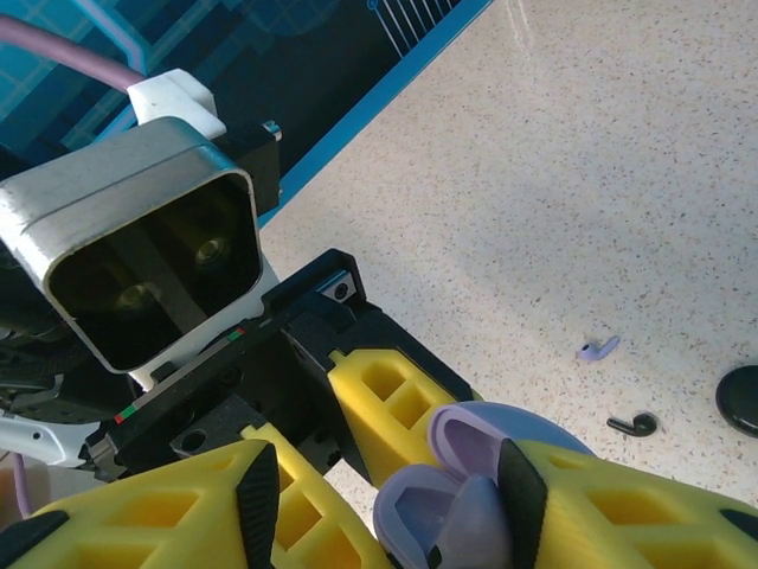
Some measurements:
Operator: If this image were displayed mirrored, would the black disc show up on the right or left half?
Robot: Left
Operator: If a robot told to pick up whichever of the lilac earbud at (590, 352) or the black disc is on the right grabbed the wrong one, which did it grab?
Robot: The lilac earbud
Operator: If the gripper slid straight sideways into the lilac earbud at (590, 352), which side of the lilac earbud at (590, 352), as the camera sees it, would not take the hit, right or left?
Robot: Right
